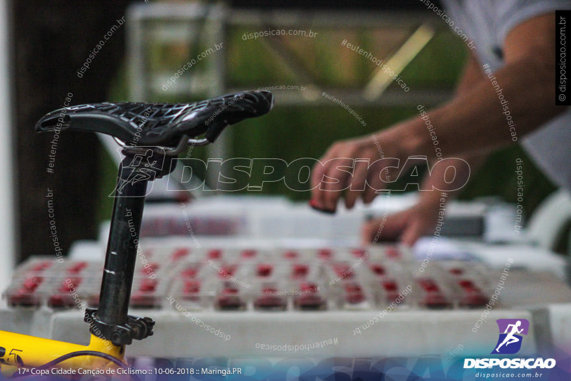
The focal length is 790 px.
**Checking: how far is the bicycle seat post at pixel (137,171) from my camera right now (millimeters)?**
801 millimeters

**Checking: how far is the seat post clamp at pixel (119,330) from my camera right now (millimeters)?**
819 millimeters

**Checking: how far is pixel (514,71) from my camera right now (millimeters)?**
1015 millimeters

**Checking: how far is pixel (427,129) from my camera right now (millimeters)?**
988 millimeters

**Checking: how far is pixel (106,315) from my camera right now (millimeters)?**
820 millimeters

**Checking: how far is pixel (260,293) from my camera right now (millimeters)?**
1037 millimeters

